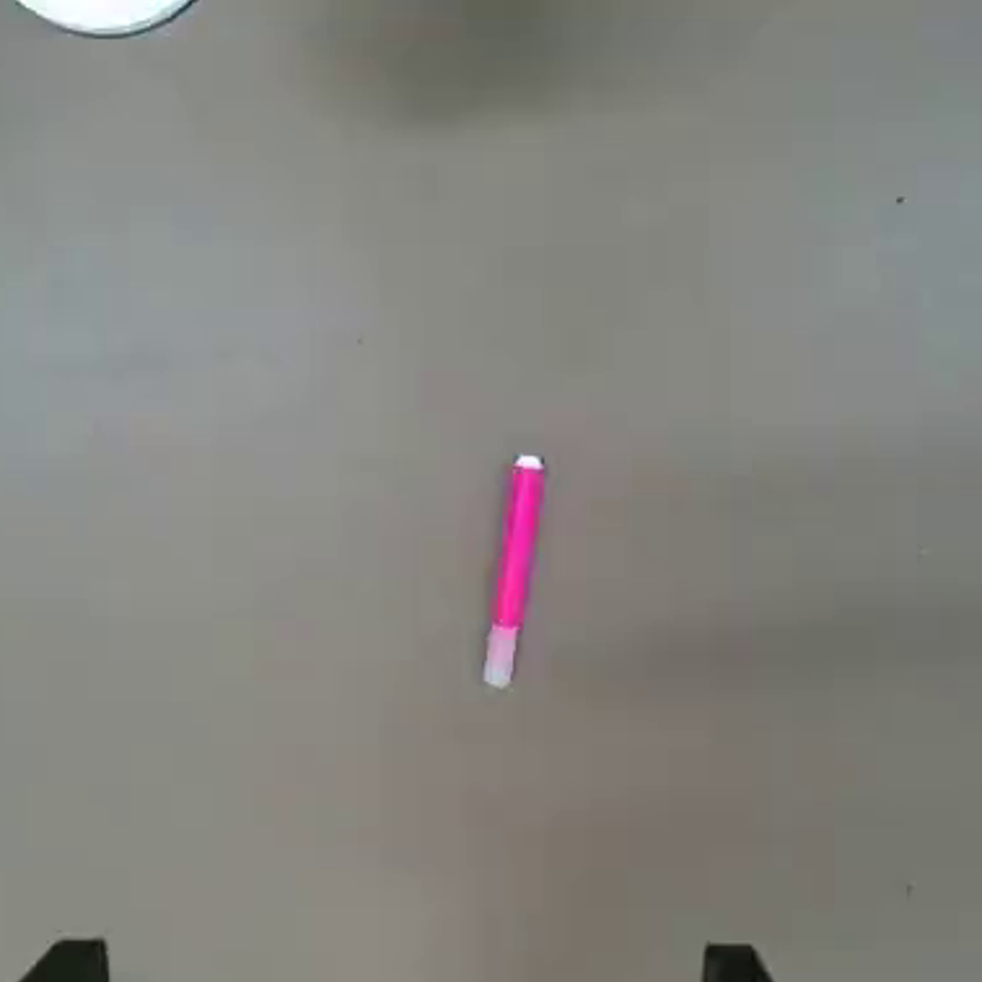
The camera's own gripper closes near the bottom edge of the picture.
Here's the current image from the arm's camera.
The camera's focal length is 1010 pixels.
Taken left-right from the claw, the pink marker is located 3 cm right.
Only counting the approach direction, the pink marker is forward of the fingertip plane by 41 cm.
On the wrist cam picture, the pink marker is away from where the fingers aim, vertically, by 6 cm up.
